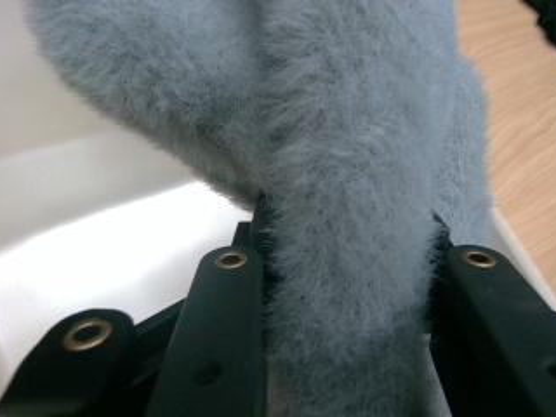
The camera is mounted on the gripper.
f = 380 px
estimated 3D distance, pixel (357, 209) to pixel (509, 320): 3.3 cm
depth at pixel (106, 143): 26.7 cm
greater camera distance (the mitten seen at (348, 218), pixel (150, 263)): Pixel (150, 263)
